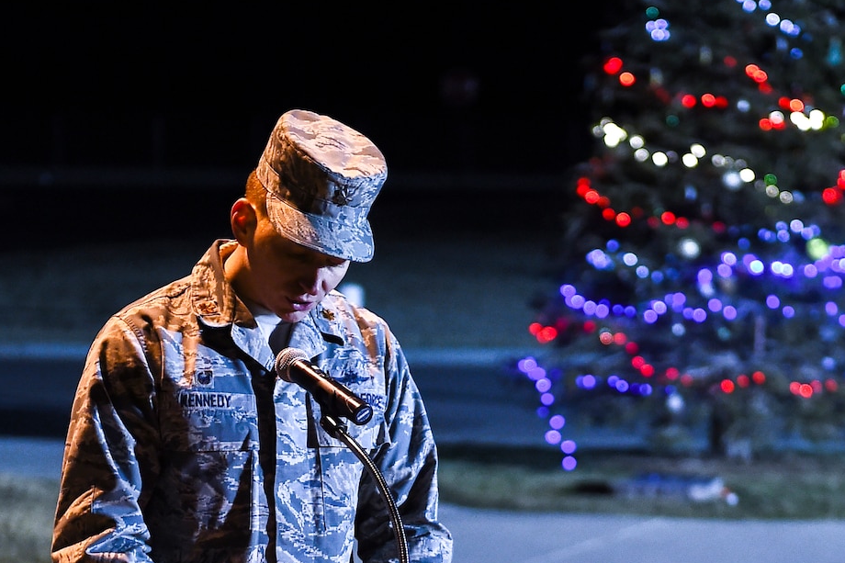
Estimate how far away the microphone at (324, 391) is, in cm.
717.2
